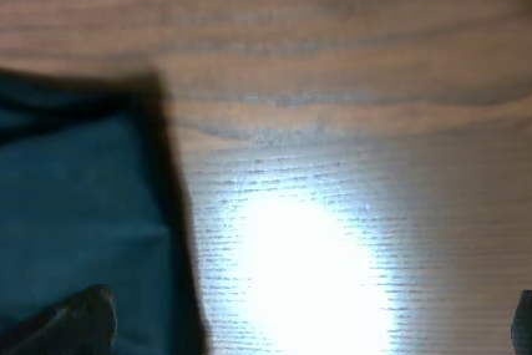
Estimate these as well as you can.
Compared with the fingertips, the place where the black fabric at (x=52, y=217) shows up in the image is higher.
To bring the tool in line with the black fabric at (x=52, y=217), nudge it left.
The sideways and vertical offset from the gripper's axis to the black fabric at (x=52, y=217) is 158 mm left and 54 mm down.
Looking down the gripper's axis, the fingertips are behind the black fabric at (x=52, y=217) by 136 mm.
